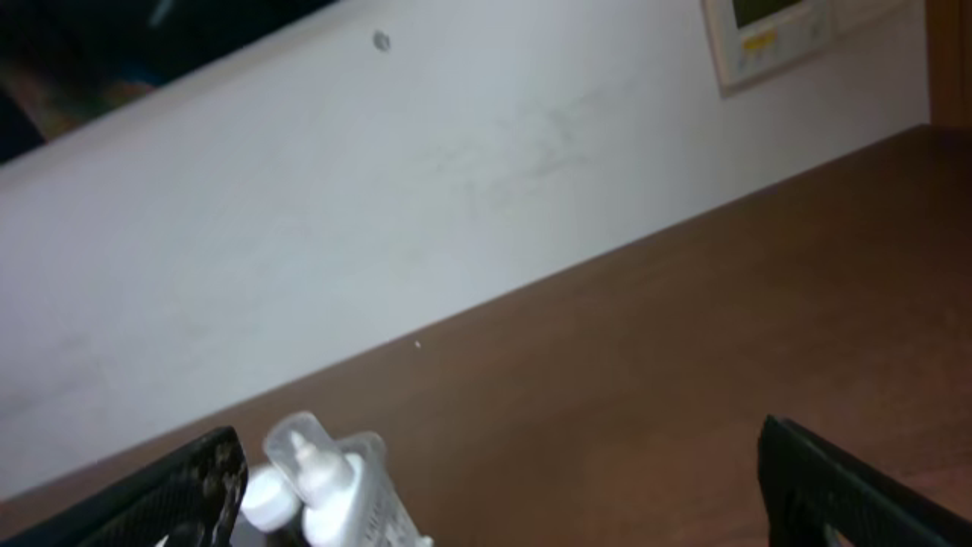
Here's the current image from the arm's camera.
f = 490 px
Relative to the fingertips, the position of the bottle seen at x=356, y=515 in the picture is lower.
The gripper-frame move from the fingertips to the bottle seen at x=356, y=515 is 7.0 centimeters left, 16.3 centimeters down and 11.7 centimeters forward.
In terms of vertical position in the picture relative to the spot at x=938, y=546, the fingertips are further up.
